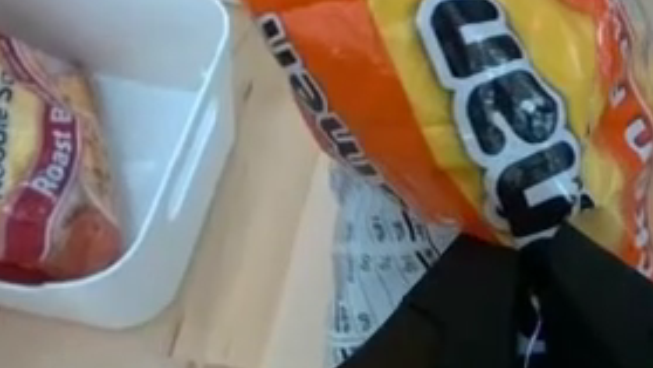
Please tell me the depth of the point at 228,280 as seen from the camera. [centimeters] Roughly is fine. ~36 centimeters
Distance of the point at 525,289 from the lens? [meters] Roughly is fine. ~0.09 meters
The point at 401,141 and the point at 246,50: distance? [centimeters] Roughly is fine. ~34 centimeters
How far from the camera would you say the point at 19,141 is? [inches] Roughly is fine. ~13 inches
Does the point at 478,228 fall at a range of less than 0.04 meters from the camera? nope
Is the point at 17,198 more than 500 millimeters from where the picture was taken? nope
